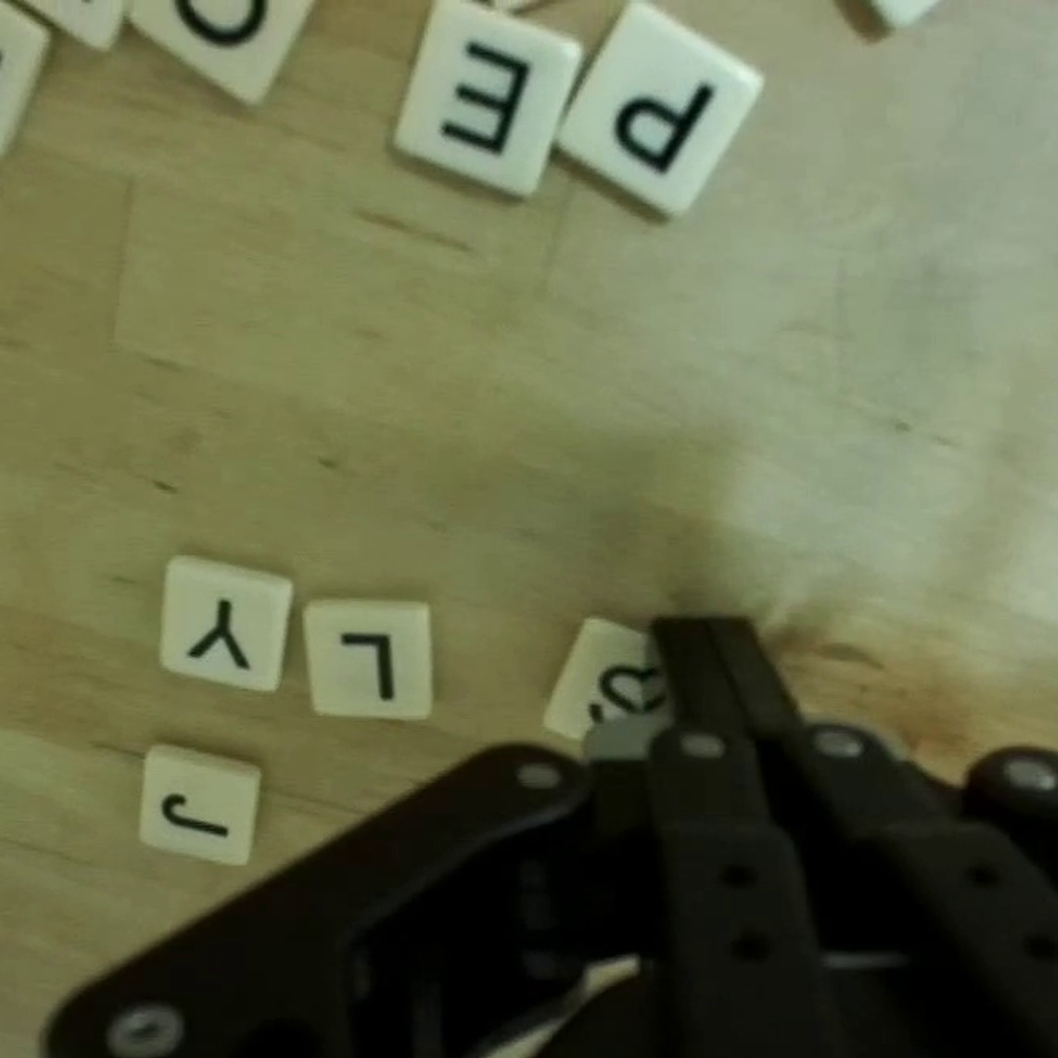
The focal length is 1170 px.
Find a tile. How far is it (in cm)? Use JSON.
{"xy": [670, 93], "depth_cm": 14.0}
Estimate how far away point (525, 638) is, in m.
0.18
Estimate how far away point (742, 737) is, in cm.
13.1
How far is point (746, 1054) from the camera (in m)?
0.07
